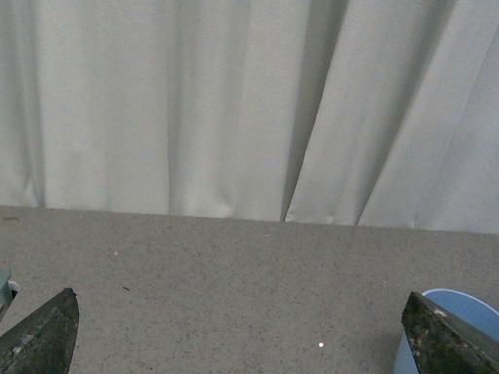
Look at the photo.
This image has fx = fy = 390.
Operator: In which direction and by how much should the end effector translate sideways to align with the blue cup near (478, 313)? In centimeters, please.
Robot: Right 25.7 centimeters
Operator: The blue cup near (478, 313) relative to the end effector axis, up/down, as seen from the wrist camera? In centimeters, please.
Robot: Down 18.4 centimeters
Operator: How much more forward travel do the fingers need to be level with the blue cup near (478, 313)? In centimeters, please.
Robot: 20.3 centimeters
